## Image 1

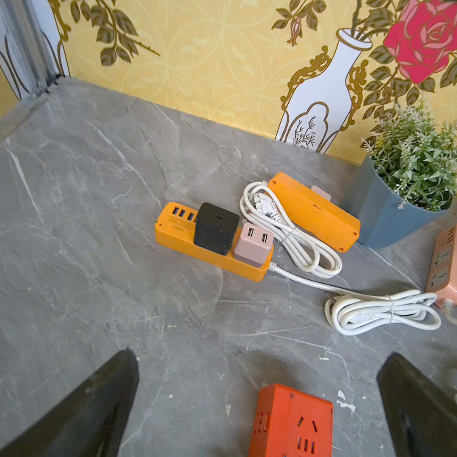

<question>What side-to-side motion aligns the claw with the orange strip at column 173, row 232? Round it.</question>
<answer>10 cm left</answer>
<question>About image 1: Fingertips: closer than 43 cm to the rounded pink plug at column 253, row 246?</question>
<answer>Yep</answer>
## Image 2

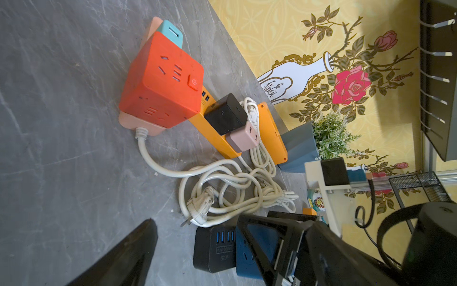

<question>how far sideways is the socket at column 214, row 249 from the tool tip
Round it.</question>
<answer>2 cm left</answer>
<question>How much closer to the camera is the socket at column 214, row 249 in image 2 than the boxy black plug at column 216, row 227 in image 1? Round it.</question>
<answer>9 cm</answer>
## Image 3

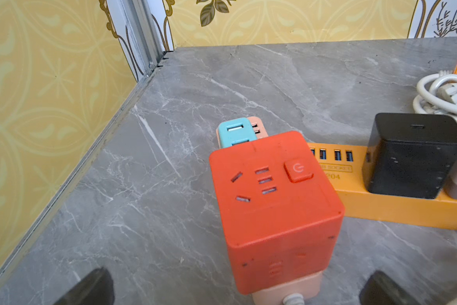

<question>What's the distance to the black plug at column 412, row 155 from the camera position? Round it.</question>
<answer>17 cm</answer>
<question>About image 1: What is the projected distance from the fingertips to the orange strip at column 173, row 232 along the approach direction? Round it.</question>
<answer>22 cm</answer>
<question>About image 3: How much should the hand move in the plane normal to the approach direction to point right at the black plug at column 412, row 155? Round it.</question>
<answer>11 cm right, 0 cm up</answer>
